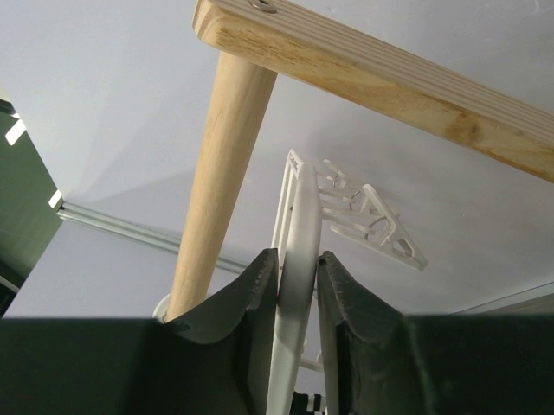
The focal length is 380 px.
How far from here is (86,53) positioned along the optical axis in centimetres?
46.9

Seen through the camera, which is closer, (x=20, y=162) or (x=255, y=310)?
(x=255, y=310)

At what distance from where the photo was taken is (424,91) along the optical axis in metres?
0.151

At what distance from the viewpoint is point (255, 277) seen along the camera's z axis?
0.357ft

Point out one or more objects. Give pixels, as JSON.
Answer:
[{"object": "hanger", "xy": [303, 201]}]

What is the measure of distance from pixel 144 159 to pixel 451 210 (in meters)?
0.492

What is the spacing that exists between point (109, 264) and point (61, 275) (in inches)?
3.79

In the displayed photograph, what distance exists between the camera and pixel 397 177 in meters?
0.505

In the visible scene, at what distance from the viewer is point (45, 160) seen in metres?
0.736

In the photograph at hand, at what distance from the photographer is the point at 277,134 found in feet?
1.638

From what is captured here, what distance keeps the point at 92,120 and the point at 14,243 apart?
6.517 ft

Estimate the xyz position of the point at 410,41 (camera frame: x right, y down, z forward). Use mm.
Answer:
(122, -150, 332)

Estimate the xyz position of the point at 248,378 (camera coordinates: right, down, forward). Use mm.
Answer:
(-5, 31, 67)

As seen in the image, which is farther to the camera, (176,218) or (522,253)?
(176,218)

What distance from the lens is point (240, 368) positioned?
0.061m

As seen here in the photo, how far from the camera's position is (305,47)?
0.148 meters

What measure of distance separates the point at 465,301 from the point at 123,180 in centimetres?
74.0

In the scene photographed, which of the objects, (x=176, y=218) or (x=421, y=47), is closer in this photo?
(x=421, y=47)
